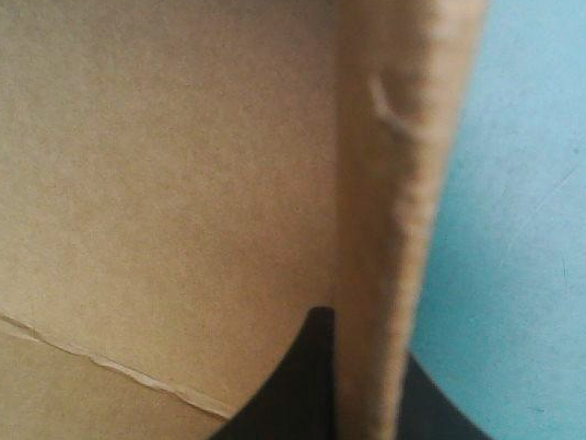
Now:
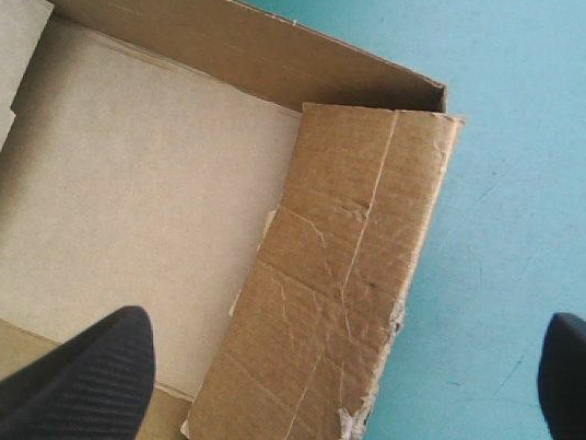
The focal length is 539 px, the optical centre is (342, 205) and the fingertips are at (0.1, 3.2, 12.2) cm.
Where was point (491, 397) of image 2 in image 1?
[585, 427]
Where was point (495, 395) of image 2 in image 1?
out of view
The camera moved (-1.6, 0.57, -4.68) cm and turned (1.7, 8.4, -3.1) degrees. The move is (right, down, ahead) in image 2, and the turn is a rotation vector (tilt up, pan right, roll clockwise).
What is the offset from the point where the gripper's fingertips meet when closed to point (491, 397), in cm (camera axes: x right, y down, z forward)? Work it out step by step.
In image 1: (585, 427)
Lens distortion: small
Without the rotation = (585, 427) rotated by (-1.7, -8.4, 3.1) degrees = (486, 444)
Disparity in y = 444 - 397 = 47 px
Pixels from centre = 444 - 205 = 239 px
Depth = (focal length * move down - pixels from centre * move ahead) / disparity = (539 * 0.57 - 239 * (-4.68)) / 47 = (307.23 - (-1118.52)) / 47 = 1425.75 / 47 = 30.3 cm
Right of the camera: about 8.3 cm
Down from the camera: about 10.7 cm
From the fingertips = (right, down, depth) - fingertips = (8.3, 10.7, 30.3) - (0.1, 3.2, 12.2) = (8.2, 7.5, 18.1) cm
Between the fingers? no
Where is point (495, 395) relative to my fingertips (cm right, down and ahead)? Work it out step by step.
In image 1: out of view, so can't triangulate
Estimated depth: about 30.3 cm
Right of the camera = (x - centre x) * depth / focal length = (495 - 342) * 30.3 / 539 = 8.6 cm
Down from the camera = (y - centre y) * depth / focal length = (395 - 205) * 30.3 / 539 = 10.7 cm
From the fingertips = (right, down, depth) - fingertips = (8.6, 10.7, 30.3) - (0.1, 3.2, 12.2) = (8.5, 7.5, 18.1) cm
Between the fingers? no
